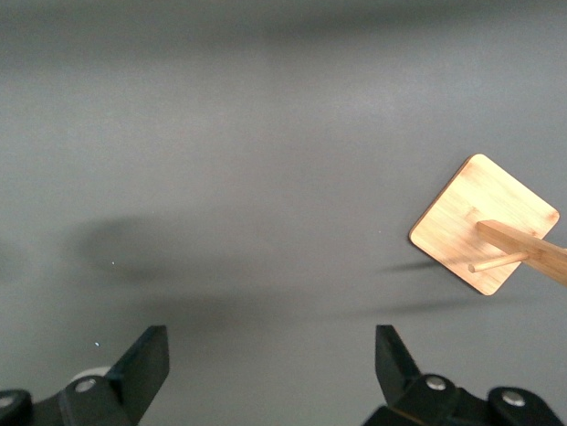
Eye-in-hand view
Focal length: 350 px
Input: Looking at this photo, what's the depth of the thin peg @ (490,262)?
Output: ~37 centimetres
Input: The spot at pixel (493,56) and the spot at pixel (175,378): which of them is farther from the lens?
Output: the spot at pixel (175,378)
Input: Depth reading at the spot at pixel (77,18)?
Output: ~52 centimetres
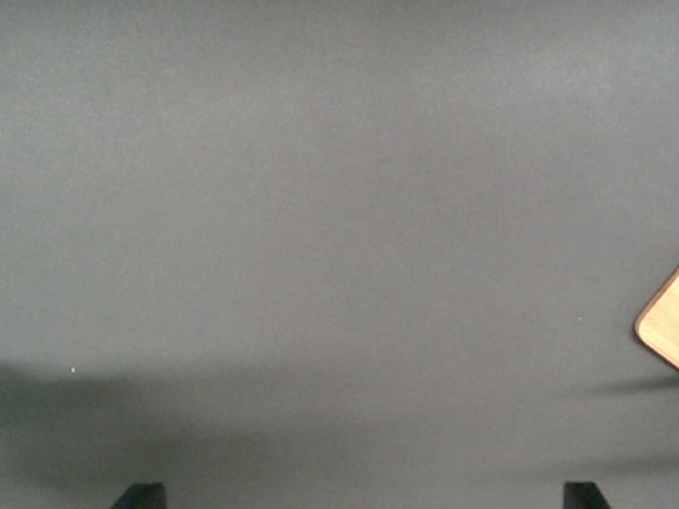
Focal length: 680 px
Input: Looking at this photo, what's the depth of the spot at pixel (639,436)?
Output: ~54 centimetres
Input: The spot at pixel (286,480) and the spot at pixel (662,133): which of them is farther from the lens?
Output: the spot at pixel (286,480)
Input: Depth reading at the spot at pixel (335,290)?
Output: ~56 centimetres
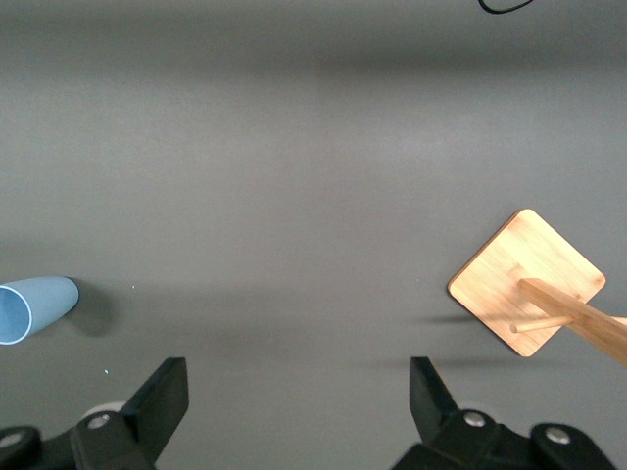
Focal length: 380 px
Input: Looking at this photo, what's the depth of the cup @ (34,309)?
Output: ~50 centimetres
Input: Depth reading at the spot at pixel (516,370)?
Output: ~56 centimetres
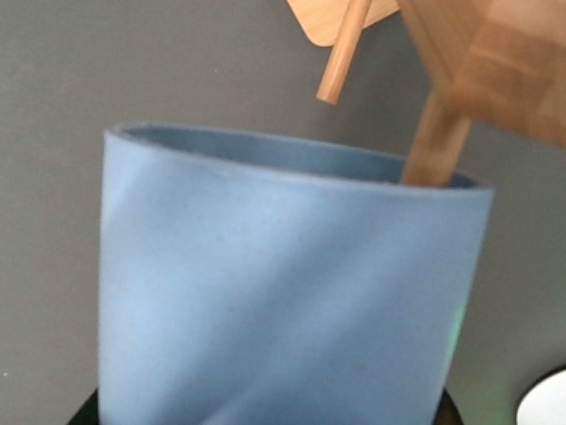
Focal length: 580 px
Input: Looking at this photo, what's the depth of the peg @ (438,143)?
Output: ~11 centimetres
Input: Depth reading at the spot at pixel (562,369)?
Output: ~59 centimetres
